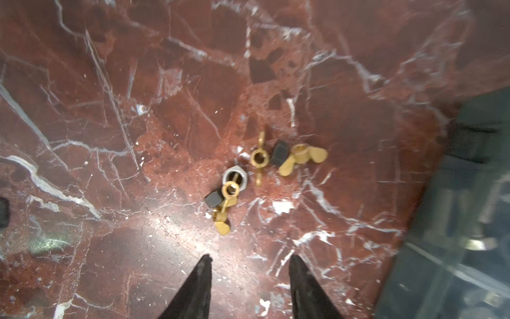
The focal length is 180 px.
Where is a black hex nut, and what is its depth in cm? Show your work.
Location: (280, 152)
Edge pixels: (276, 165), (284, 142)
Span in the image = √((284 − 276)² + (165 − 142)²) = 24 px
Physical span ≈ 2.2 cm
Depth = focal length × physical span ÷ span in the image = 180 × 2.2 ÷ 24 = 16.5 cm
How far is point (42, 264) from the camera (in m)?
0.194
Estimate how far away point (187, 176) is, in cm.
18.7
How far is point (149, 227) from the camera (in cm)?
19.0
